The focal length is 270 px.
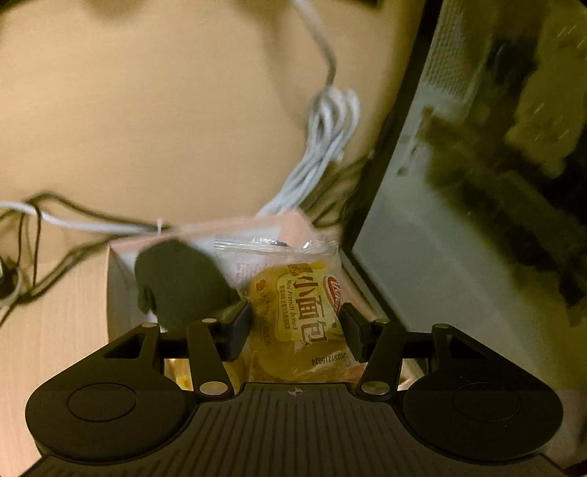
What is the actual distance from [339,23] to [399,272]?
0.816 ft

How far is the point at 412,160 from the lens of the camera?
0.860 feet

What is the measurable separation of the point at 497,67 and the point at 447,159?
117 millimetres

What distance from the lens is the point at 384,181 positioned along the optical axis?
0.811 feet

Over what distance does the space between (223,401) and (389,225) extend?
226 millimetres

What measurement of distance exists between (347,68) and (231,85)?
0.396 feet

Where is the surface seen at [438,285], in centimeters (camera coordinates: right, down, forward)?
(11.6, 3.3, 20.4)

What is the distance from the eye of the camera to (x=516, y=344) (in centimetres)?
14.1

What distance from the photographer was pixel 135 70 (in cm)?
16.8

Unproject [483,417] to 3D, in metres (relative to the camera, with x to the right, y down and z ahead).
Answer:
(0.042, 0.039, 0.043)

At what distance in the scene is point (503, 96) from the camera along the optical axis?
174 millimetres

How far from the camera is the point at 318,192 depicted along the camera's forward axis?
0.31 metres

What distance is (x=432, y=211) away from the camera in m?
0.24

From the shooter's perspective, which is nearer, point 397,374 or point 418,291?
point 397,374

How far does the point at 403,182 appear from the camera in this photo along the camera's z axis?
26.5cm

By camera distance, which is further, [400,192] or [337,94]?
[400,192]

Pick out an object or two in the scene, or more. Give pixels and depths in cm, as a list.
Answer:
- pink box [121,271]: 22.0 cm
- yellow mini French bread packet [293,304]: 13.1 cm

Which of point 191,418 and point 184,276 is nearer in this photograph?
point 191,418
